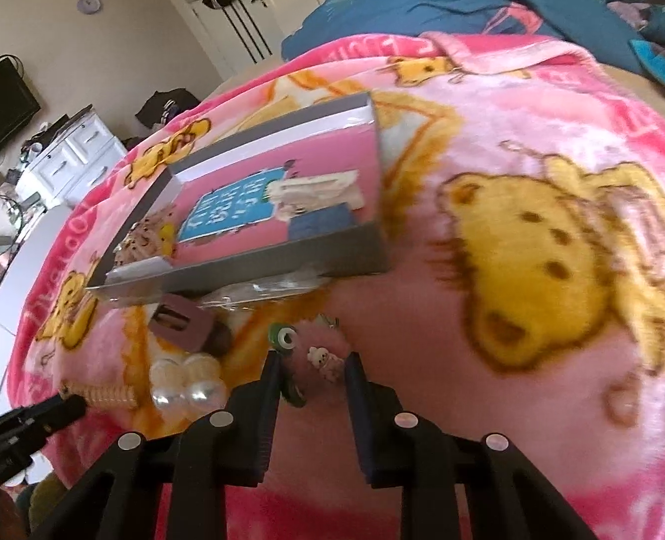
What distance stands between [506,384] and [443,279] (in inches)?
2.73

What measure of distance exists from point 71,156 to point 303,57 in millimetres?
1301

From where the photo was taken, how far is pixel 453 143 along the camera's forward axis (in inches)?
9.42

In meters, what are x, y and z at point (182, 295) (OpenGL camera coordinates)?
(-0.120, -0.019, -0.224)

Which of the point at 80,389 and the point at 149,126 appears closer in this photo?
the point at 80,389

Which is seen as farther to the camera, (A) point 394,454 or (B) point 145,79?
(B) point 145,79

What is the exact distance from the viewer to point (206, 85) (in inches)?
101.56

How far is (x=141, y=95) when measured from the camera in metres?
1.77

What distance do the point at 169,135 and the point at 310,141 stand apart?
19.79 inches

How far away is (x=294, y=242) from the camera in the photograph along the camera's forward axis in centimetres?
16.8

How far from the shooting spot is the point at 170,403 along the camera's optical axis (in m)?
0.14

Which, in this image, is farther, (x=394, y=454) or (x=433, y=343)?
(x=433, y=343)

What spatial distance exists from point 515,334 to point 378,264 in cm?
8.8

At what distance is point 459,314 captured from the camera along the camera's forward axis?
14.4cm

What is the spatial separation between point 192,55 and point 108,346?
3.37 m

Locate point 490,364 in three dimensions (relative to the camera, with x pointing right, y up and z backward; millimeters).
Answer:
(72, -42, -120)

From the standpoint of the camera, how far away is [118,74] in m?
1.53

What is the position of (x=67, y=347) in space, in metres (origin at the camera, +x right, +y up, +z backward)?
(-0.302, -0.085, -0.244)

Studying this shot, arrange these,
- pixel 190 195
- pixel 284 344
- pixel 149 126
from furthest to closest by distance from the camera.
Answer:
1. pixel 149 126
2. pixel 190 195
3. pixel 284 344

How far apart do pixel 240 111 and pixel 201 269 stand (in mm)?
493

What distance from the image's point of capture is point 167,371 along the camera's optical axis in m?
0.15

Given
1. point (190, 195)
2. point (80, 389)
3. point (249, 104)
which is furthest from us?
point (249, 104)

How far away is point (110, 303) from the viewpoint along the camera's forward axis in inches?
10.26
